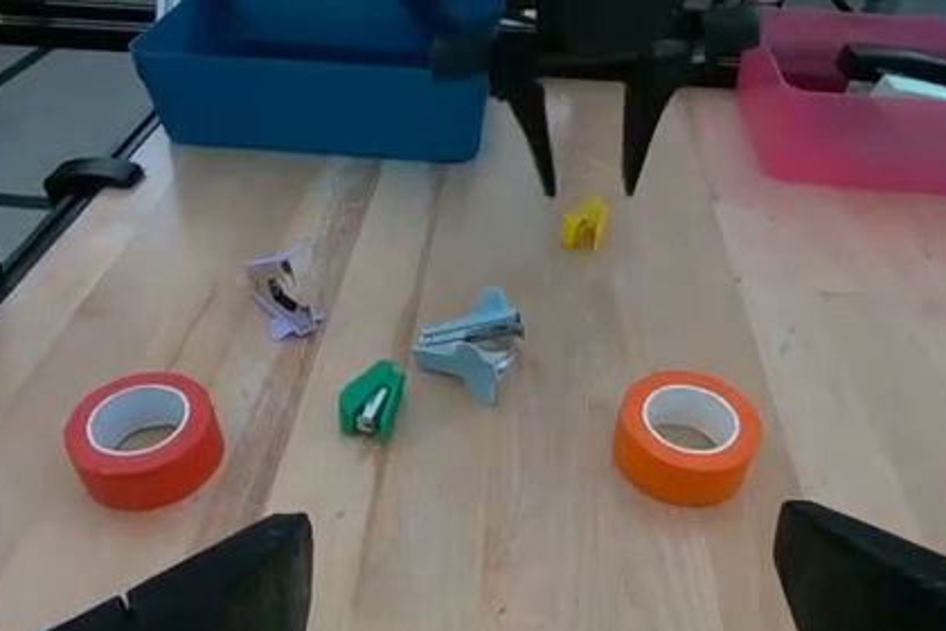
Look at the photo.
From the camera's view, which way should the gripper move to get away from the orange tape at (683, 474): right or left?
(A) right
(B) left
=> (B) left
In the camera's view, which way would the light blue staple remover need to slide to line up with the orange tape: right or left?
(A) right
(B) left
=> (A) right
